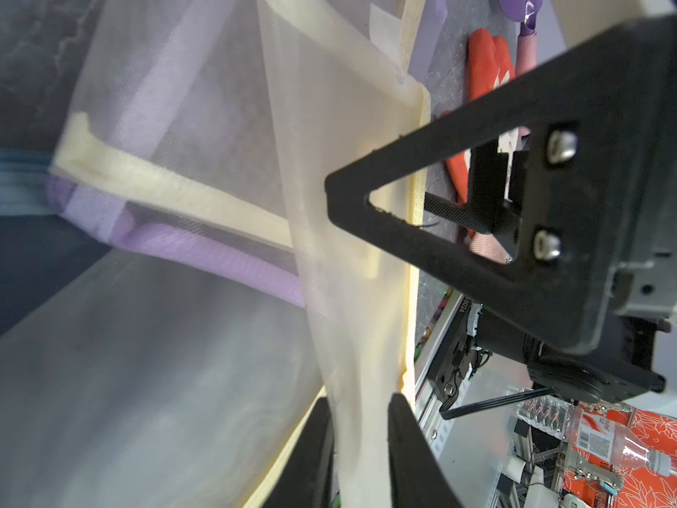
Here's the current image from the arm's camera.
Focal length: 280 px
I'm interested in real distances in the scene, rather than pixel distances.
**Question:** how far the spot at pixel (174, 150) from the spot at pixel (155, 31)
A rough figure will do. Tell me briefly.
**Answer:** Best guess: 3 centimeters.

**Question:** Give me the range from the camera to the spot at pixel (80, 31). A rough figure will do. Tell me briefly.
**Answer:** 9 centimeters.

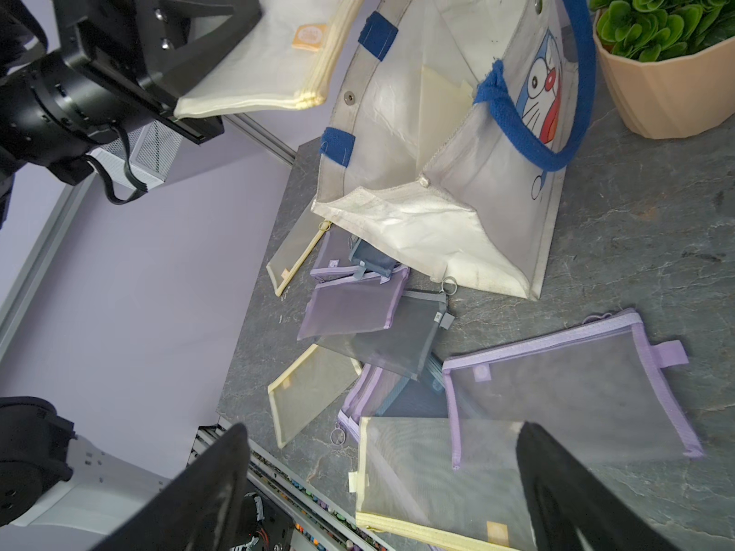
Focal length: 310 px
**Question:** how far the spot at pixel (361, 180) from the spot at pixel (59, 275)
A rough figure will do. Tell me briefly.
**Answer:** Best guess: 63 centimeters.

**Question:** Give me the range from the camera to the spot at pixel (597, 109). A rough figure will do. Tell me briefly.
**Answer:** 37 centimeters.

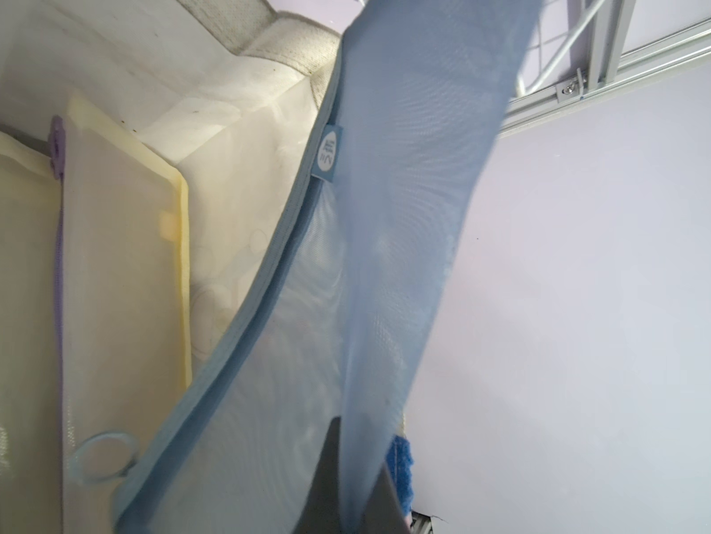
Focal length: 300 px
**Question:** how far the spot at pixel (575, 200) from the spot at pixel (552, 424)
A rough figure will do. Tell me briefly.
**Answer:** Best guess: 35 centimeters.

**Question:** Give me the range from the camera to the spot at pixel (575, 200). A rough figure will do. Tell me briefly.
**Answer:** 48 centimeters.

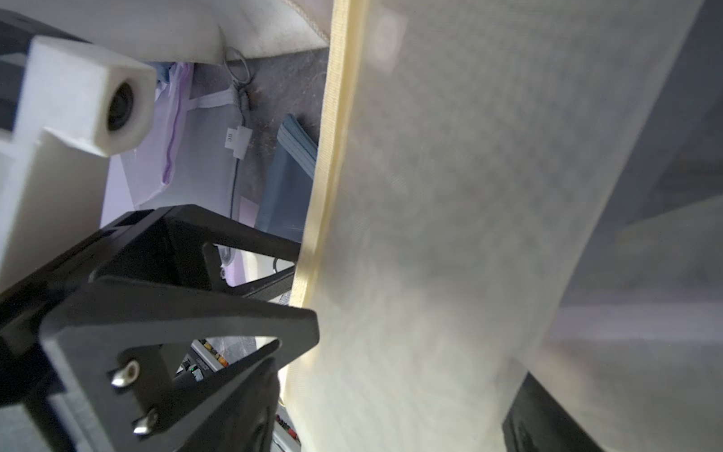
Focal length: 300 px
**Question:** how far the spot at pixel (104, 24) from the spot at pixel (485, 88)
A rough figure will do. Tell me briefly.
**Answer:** Best guess: 20 centimeters.

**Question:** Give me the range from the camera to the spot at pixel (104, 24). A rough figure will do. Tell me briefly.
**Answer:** 17 centimeters.

